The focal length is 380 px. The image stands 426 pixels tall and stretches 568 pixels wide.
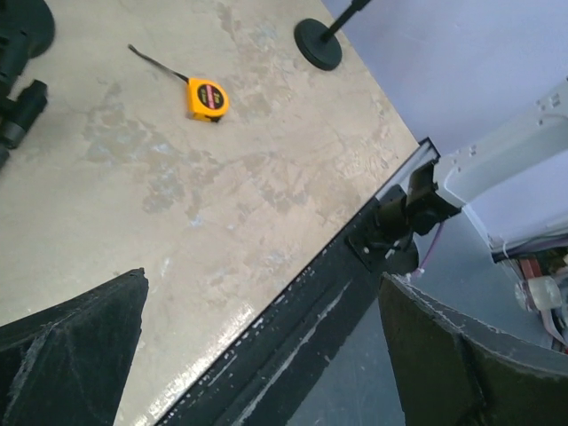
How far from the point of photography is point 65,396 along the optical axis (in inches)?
3.48

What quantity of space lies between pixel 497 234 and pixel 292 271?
569mm

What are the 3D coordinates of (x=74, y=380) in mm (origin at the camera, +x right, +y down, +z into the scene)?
(-52, 41, 93)

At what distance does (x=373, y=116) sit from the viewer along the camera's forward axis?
774mm

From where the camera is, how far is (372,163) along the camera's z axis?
719 millimetres

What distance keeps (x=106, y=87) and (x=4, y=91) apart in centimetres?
21.4

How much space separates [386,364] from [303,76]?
499mm

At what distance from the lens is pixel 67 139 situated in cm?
41.5

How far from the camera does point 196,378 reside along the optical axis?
0.409m

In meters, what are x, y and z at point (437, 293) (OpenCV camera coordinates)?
(0.277, 0.145, 0.685)

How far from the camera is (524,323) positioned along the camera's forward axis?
0.828 meters

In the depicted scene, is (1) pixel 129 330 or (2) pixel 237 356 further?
(2) pixel 237 356

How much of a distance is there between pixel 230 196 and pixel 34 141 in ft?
0.751

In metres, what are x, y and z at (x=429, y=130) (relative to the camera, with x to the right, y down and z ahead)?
(0.322, -0.181, 0.838)

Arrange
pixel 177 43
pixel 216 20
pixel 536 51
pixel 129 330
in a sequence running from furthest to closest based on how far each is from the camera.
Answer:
pixel 536 51, pixel 216 20, pixel 177 43, pixel 129 330

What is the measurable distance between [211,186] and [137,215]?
0.106m

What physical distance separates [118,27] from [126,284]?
19.31 inches

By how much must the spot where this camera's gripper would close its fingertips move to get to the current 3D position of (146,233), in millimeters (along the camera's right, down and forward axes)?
(-147, -2, 283)

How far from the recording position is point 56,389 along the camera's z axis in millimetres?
85

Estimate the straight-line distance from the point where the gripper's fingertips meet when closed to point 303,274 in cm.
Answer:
39.4

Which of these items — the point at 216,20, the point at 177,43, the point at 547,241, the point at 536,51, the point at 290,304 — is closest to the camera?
the point at 290,304

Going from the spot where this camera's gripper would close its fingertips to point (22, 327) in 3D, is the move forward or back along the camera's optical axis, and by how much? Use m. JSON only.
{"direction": "back", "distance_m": 0.062}

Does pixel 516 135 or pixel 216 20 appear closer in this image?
pixel 516 135

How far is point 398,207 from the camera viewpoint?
61.1 cm

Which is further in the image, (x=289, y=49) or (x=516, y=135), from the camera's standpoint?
(x=289, y=49)

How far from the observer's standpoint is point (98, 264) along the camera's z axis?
39.1 cm

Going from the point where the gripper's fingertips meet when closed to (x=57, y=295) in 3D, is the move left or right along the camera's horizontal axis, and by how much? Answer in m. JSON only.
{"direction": "left", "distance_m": 0.209}
